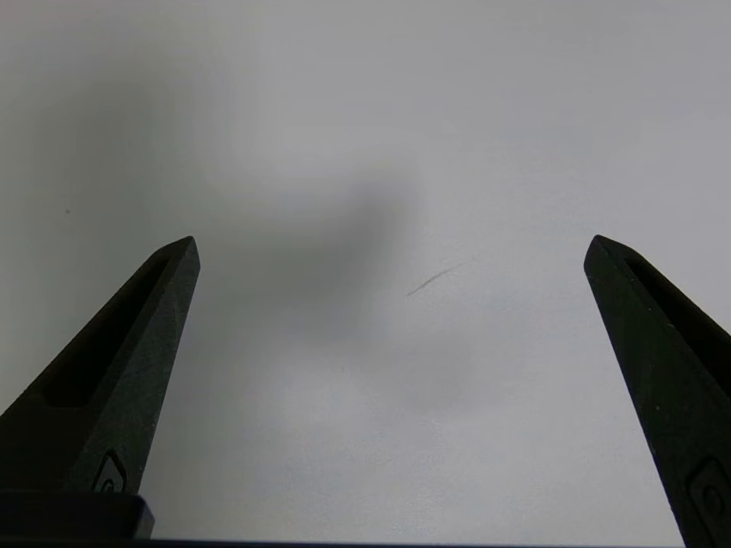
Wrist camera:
Prompt: The surface at (320, 166) and the surface at (141, 431): which of them is farther from the lens?
Response: The surface at (320, 166).

Prompt: How far is it from the surface at (320, 166) over to the surface at (141, 431) (mm)? A rough figure will do. Spell it out.
Response: One hundred sixty-three millimetres.

Prompt: Camera-to-surface at (215, 69) range (mm)? A rough figure will do. Spell it out.
Response: Two hundred twenty-one millimetres.

Prompt: Give me the depth of the surface at (653, 174). Report lengths in mm. A rough figure will do. Spell it out.
Response: Two hundred forty-eight millimetres.

Prompt: How far back from the lens is the surface at (247, 211) (mm)? A rough figure will do. Spell it out.
Response: Two hundred twenty-two millimetres.

Prompt: Give me the range from the camera to the surface at (42, 244). Report lengths in mm. A rough figure will do. Spell it out.
Response: Two hundred ten millimetres.

Prompt: depth of the surface at (445, 130)
Report lengths in mm. A rough figure will do. Spell it out.
Response: Two hundred thirty-four millimetres.

